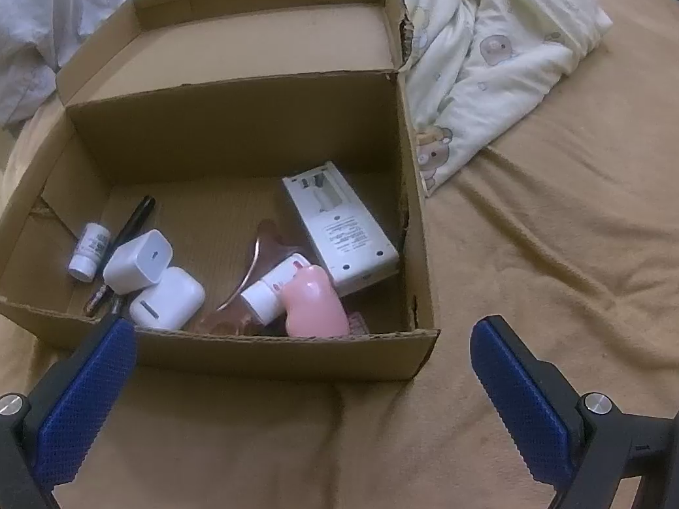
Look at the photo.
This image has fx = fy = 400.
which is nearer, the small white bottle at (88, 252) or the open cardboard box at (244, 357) the open cardboard box
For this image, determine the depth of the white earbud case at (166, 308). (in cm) 26.6 cm
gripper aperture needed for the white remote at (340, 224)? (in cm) 4.6 cm
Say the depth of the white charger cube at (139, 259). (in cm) 26.9 cm
